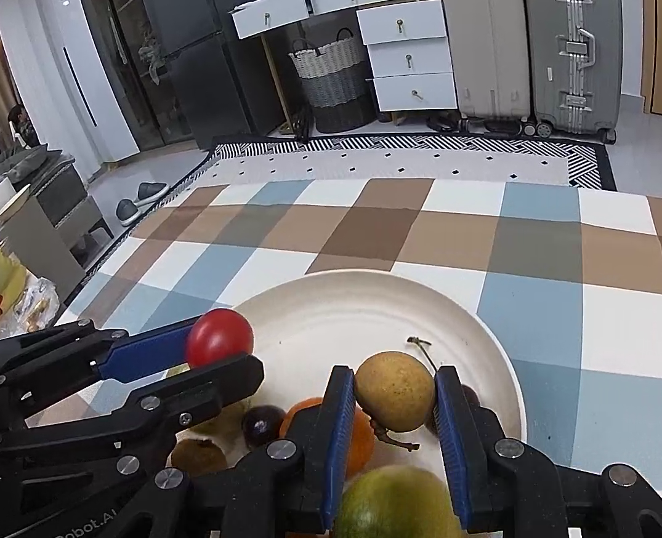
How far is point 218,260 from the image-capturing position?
0.370 m

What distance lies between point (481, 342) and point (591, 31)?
1472mm

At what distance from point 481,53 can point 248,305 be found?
1519 millimetres

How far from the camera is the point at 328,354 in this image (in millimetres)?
234

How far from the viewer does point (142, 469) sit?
76 mm

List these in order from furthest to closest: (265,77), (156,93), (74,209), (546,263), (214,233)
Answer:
(156,93), (265,77), (74,209), (214,233), (546,263)

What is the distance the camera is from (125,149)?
302.9cm

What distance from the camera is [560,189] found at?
0.299 metres

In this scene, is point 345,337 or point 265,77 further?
point 265,77

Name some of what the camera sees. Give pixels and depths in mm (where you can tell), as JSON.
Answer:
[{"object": "big green-orange citrus", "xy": [396, 527], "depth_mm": 107}, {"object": "checked desk", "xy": [590, 303], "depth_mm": 204}, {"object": "tomato", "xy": [219, 345]}]

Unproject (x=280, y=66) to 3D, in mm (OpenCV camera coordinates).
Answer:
(-329, -1156, 1945)

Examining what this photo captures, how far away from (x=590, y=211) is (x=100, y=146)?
4031 mm

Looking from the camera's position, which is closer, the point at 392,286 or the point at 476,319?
the point at 476,319

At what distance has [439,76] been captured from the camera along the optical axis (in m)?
1.470

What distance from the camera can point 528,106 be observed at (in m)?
1.332

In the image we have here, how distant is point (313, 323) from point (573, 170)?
1316 millimetres

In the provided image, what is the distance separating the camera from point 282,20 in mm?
1550

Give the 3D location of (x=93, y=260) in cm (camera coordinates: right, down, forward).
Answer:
(-126.7, -5.7, 171.3)
